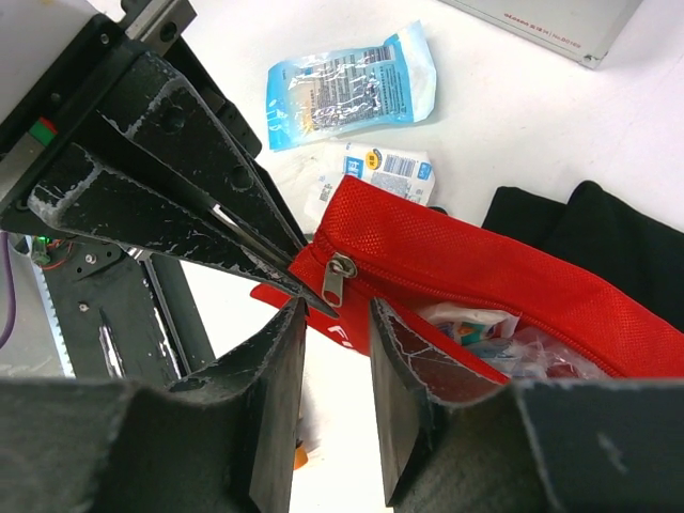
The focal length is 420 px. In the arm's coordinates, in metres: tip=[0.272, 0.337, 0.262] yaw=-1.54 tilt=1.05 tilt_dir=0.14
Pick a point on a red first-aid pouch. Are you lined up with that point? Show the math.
Red first-aid pouch: at (383, 246)
Going straight down, the gripper lands at: (386, 314)
Error right in the image ≈ 0.018 m
Error up in the image ≈ 0.019 m
Image right, in the arm's axes = (cos(yaw), sin(yaw)) = (cos(-1.54), sin(-1.54)) = (0.031, -1.000)
Image up, in the arm's axes = (-sin(yaw), cos(yaw)) = (1.000, 0.031)
Move = error right × image right + error up × image up = 0.018 × (0.031, -1.000) + 0.019 × (1.000, 0.031) = (0.020, -0.017) m
Goal = tip + move = (0.272, 0.337) + (0.020, -0.017) = (0.292, 0.320) m
Distance to move = √(0.020² + (-0.017)²) = 0.026 m
Lined up (within 0.02 m)? 0.026 ≥ 0.02, so no
